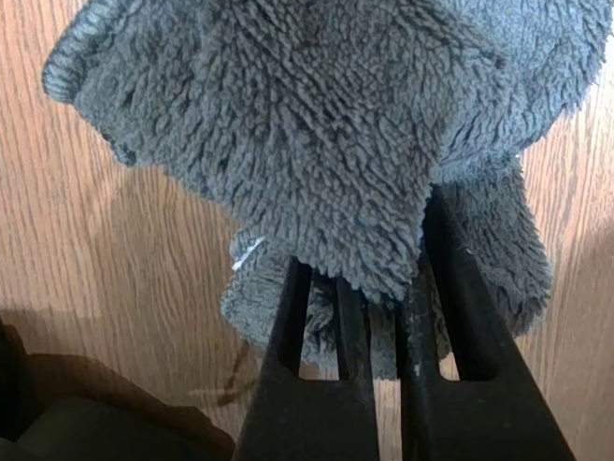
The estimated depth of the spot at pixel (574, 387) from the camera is 476 mm.
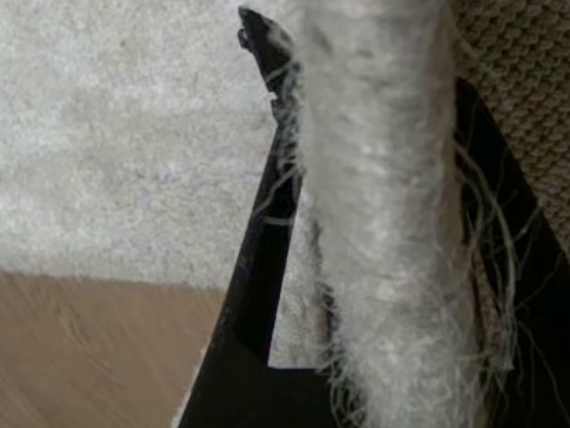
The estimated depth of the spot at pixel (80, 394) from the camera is 677 mm.
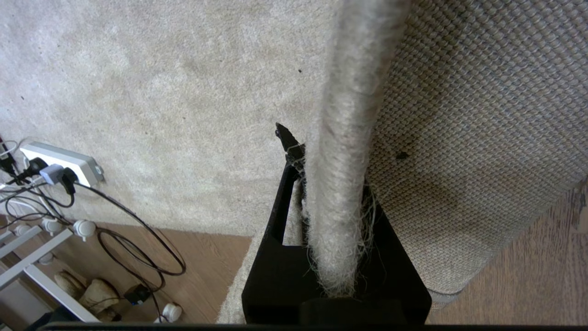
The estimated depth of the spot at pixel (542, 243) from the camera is 306 mm.
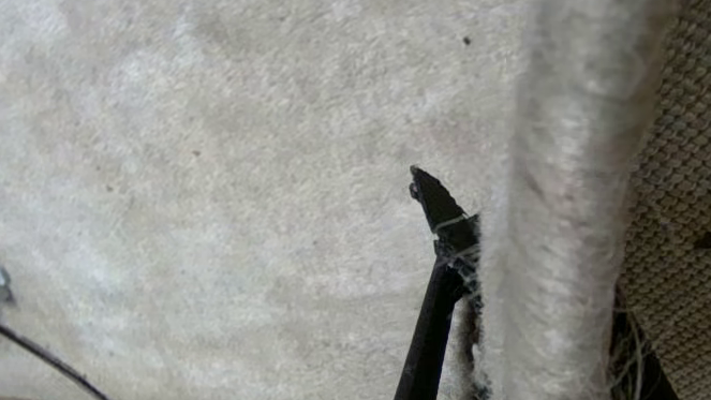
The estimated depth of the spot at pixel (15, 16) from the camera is 433 mm.
